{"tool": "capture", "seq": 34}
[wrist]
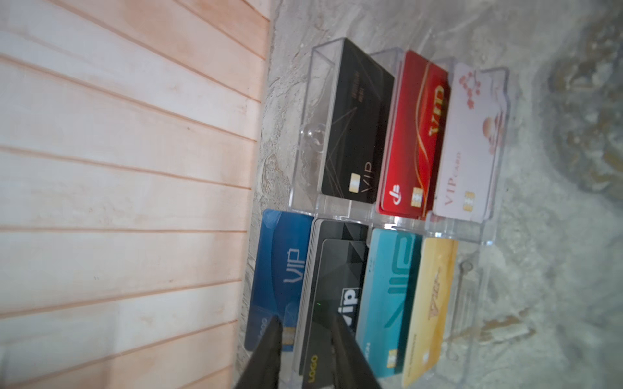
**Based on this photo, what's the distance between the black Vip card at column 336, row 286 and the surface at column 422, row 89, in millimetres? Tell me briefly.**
roughly 121mm

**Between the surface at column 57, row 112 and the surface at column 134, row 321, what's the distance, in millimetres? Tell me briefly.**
approx 236mm

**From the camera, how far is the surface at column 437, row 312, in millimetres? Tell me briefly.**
Its depth is about 150mm.

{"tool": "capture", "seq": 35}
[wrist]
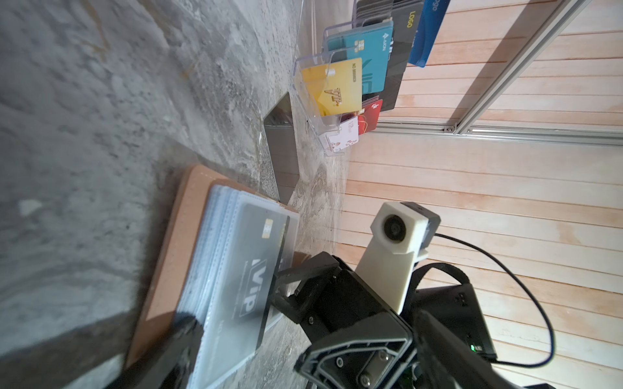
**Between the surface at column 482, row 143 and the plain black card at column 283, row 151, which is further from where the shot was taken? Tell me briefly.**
It would be the surface at column 482, row 143.

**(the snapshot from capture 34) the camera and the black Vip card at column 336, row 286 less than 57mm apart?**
nope

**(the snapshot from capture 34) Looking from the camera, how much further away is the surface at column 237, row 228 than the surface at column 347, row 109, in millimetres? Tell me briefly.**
The surface at column 237, row 228 sits 237mm further back.

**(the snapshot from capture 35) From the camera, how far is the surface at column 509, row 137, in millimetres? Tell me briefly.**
That's 763mm.

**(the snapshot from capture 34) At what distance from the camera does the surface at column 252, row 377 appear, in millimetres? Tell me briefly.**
It's about 62mm away.

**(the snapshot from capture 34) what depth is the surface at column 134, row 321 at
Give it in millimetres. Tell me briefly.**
Its depth is about 276mm.

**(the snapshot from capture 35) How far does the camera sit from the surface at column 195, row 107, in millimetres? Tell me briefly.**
Estimated at 93mm.

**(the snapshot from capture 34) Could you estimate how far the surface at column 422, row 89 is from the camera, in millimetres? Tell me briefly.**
The surface at column 422, row 89 sits about 129mm away.

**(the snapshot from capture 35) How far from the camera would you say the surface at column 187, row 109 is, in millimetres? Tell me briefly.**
Roughly 89mm from the viewpoint.

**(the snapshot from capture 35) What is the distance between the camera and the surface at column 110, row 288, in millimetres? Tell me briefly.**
68mm, roughly.

